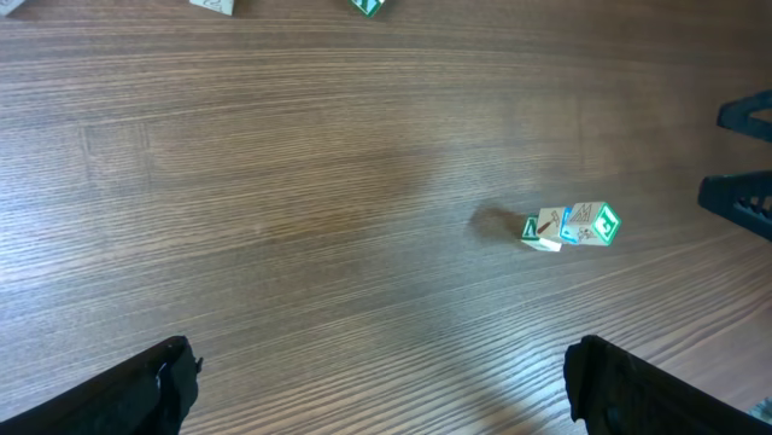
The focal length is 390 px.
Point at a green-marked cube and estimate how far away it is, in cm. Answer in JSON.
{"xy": [594, 224], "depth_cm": 33.8}
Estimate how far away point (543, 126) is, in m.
0.44
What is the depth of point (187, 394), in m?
0.09
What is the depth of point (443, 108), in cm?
38.3
